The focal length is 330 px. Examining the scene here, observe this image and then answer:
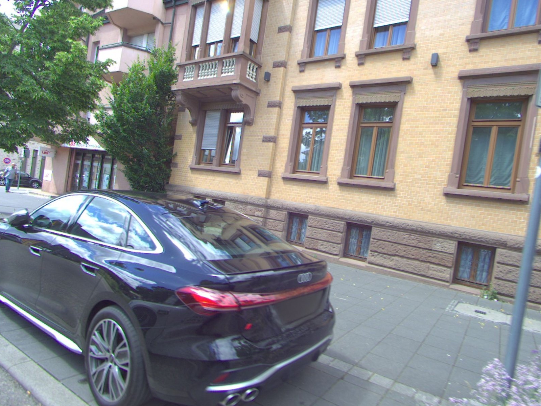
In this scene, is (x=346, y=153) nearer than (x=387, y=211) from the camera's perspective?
No

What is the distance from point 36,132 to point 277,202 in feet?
20.0

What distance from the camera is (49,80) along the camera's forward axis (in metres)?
6.71

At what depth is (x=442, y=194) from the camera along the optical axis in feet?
24.8

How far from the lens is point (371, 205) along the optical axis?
8589 millimetres

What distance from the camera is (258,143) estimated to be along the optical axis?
35.9 feet

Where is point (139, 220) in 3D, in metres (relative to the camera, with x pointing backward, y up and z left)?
(-2.61, -0.13, 1.00)

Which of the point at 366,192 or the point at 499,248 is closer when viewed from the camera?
the point at 499,248

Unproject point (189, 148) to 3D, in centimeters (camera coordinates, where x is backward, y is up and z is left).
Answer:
(-1314, 204, 311)

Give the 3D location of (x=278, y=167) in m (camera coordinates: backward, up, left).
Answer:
(-10.56, 1.06, -0.25)

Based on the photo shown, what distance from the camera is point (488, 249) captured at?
276 inches

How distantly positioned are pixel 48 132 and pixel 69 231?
21.0ft

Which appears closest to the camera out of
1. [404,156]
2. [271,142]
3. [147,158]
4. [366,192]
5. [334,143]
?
[404,156]

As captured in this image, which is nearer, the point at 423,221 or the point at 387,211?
the point at 423,221

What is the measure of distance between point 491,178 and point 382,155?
8.79 feet

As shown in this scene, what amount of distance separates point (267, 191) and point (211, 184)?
2.57 meters

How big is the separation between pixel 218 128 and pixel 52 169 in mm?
15127

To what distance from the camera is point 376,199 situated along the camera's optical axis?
848cm

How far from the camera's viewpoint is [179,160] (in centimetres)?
1348

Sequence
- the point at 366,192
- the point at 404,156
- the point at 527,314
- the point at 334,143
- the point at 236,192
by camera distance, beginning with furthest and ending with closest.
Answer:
1. the point at 236,192
2. the point at 334,143
3. the point at 366,192
4. the point at 404,156
5. the point at 527,314

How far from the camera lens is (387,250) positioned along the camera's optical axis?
319 inches

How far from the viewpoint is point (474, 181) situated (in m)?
7.41

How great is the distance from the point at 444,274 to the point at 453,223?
1.12 metres
